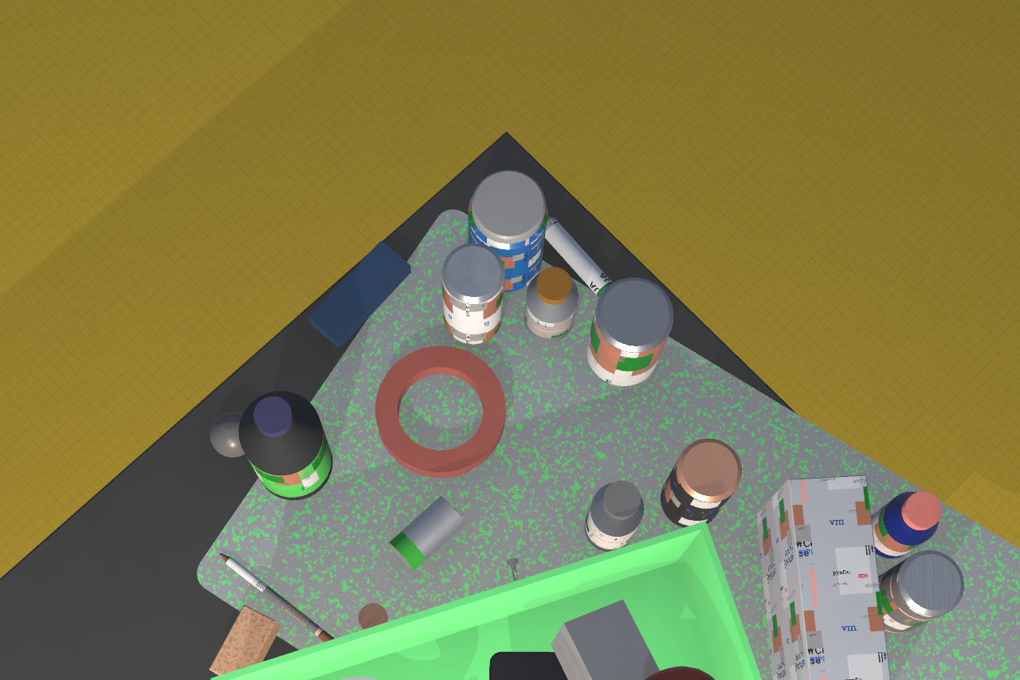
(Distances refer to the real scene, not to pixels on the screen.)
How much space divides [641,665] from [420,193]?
1.175 meters

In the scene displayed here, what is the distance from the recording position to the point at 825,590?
1.351 meters

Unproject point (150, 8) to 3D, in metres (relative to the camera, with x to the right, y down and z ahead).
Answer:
(-0.523, -0.482, 2.510)

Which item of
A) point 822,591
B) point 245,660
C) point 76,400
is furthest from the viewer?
point 76,400

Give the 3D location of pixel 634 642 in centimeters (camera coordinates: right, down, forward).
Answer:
(10.1, 24.5, 139.8)

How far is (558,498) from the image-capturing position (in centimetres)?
153.0

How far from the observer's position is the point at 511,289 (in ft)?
5.144

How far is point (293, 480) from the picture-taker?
144.3 cm

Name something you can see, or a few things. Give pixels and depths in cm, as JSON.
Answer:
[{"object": "battery", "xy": [427, 533], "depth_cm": 148.5}, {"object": "box", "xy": [245, 642], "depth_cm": 144.7}]

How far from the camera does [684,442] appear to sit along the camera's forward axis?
60.88 inches

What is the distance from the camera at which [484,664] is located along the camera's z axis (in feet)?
4.871

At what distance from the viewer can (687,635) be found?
1.496m

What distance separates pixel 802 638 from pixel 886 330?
1.118 metres

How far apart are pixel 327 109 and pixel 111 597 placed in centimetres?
112.5

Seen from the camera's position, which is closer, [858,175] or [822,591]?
[822,591]

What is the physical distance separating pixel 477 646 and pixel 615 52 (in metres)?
1.241

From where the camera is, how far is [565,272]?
1477 mm

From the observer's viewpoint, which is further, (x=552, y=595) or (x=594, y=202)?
(x=594, y=202)
